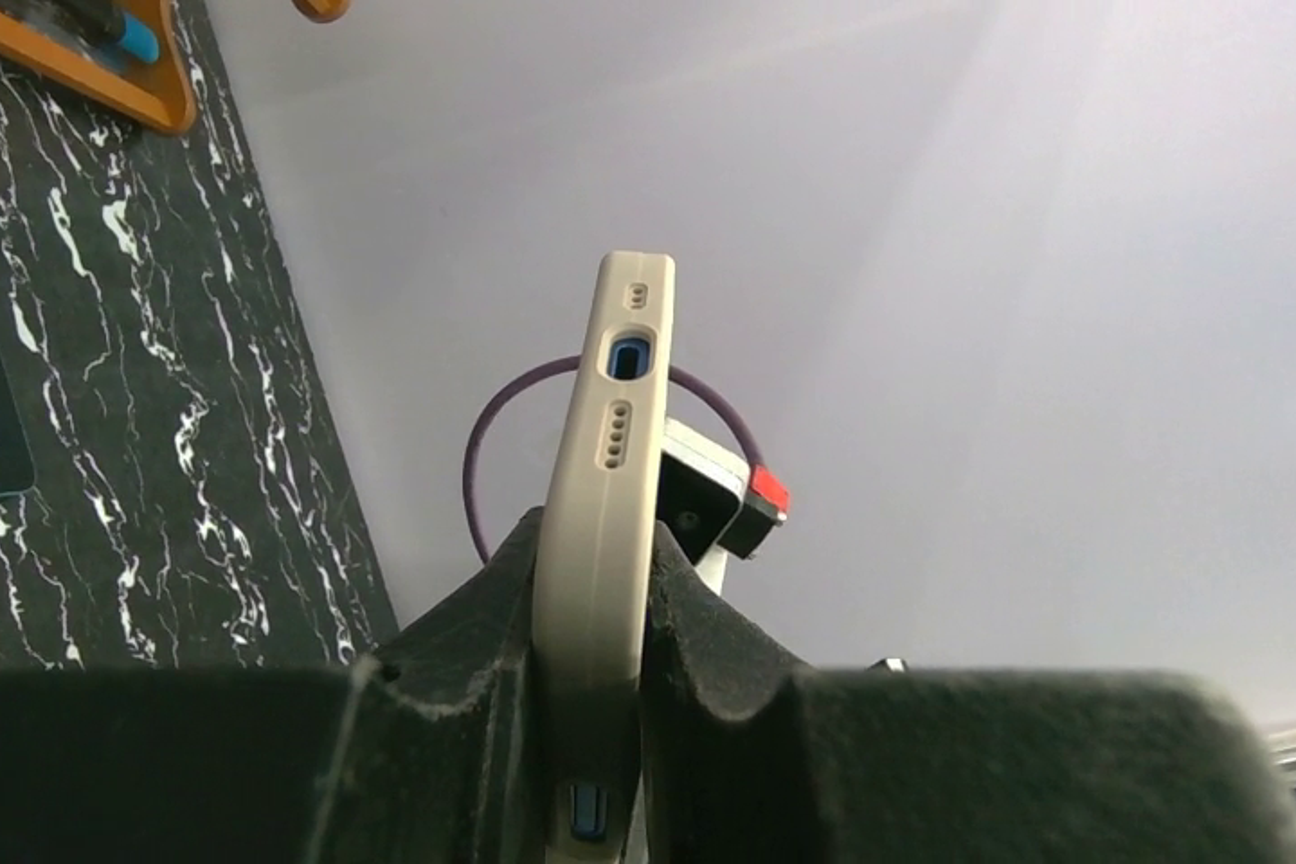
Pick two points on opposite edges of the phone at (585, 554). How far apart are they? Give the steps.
Real size ≈ 1.3 cm
Edges: (538, 551), (651, 560)
Apparent size = √((651 - 538)² + (560 - 551)²) = 113 px
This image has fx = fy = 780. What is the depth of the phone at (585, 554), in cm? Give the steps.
Depth = focal length × real size / apparent size = 780 × 1.3 / 113 = 9.0 cm
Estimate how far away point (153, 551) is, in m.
0.446
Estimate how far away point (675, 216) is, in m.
0.742
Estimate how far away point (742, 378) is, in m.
0.756
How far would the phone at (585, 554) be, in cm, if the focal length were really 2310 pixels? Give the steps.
Depth = focal length × real size / apparent size = 2310 × 1.3 / 113 = 26.6 cm
